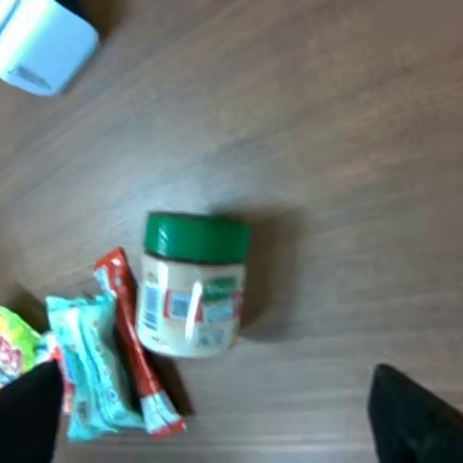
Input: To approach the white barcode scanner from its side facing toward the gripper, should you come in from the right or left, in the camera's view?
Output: right
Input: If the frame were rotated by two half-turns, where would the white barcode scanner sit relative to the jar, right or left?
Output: left
